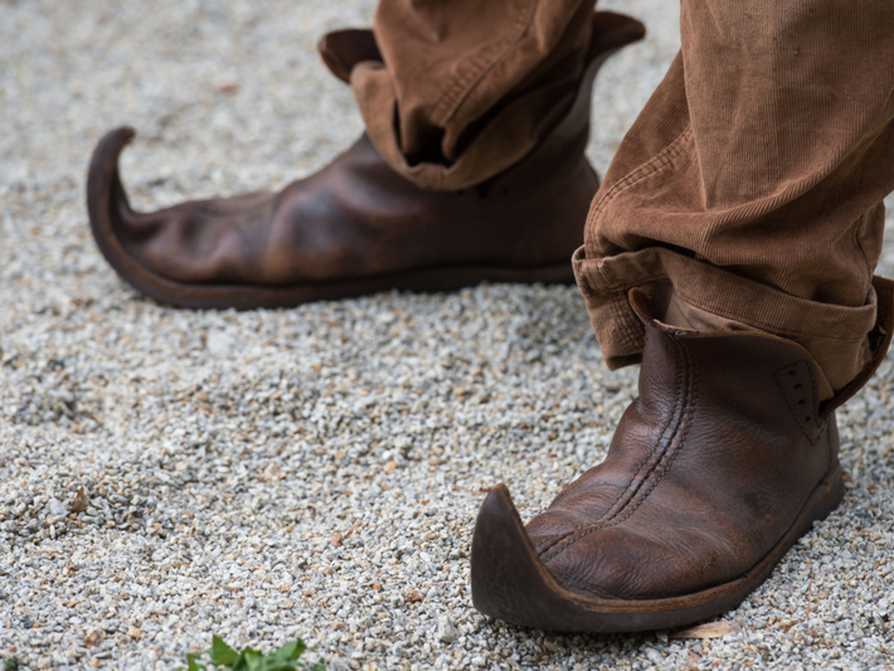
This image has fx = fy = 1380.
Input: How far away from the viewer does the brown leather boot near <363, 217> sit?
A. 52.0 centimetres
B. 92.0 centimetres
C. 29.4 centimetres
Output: B
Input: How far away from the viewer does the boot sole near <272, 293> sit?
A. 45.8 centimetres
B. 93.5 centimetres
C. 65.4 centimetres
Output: B
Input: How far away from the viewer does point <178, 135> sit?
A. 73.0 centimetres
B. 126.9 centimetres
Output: B
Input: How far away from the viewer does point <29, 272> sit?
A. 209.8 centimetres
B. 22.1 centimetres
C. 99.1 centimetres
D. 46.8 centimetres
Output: C
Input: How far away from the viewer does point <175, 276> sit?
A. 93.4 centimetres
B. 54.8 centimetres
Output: A
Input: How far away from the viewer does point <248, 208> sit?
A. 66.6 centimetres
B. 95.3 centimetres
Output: B
